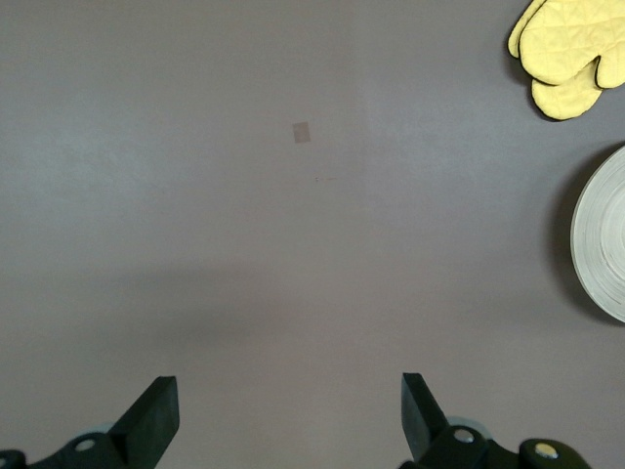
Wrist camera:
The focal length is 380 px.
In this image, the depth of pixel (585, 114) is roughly five hundred sixty-eight millimetres.
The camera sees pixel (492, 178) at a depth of five hundred eighty-two millimetres.
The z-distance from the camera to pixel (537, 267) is five hundred ninety-eight millimetres.
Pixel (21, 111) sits five hundred eighty-one millimetres from the camera.
